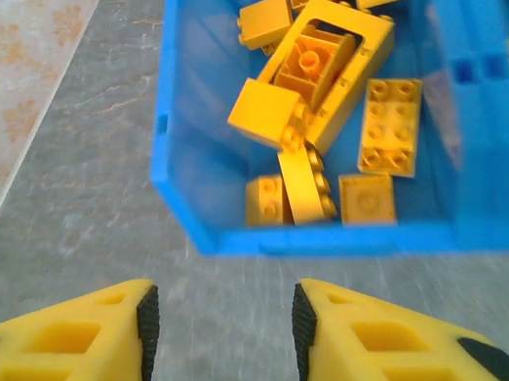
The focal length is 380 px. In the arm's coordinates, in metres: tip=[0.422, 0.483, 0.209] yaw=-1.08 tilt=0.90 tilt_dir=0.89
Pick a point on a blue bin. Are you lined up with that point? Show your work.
Blue bin: pixel (299, 239)
Spot straight below the gripper: (349, 293)
Offset right in the picture ~ -0.015 m
Offset up in the picture ~ 0.029 m
Picture right, in the arm's axes = (cos(yaw), sin(yaw)) = (cos(-1.08), sin(-1.08)) = (0.471, -0.882)
Picture up, in the arm's axes = (-sin(yaw), cos(yaw)) = (0.882, 0.471)
Move = offset right * picture right + offset up * picture up = -0.015 * (0.471, -0.882) + 0.029 * (0.882, 0.471) = (0.019, 0.027) m
New position = tip + move = (0.422, 0.483) + (0.019, 0.027) = (0.441, 0.510) m
Length of the move = sqrt(0.019**2 + 0.027**2) = 0.033 m
Lined up (within 0.02 m)? 0.033 >= 0.02, so no
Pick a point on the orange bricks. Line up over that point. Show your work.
Orange bricks: pixel (389, 122)
Spot straight below the gripper: (349, 293)
Offset right in the picture ~ 0.039 m
Offset up in the picture ~ 0.104 m
Picture right, in the arm's axes = (cos(yaw), sin(yaw)) = (cos(-1.08), sin(-1.08)) = (0.471, -0.882)
Picture up, in the arm's axes = (-sin(yaw), cos(yaw)) = (0.882, 0.471)
Move = offset right * picture right + offset up * picture up = 0.039 * (0.471, -0.882) + 0.104 * (0.882, 0.471) = (0.110, 0.015) m
New position = tip + move = (0.422, 0.483) + (0.110, 0.015) = (0.532, 0.498) m
Length of the move = sqrt(0.110**2 + 0.015**2) = 0.111 m
Lined up before moving (within 0.02 m)? 0.111 >= 0.02, so no
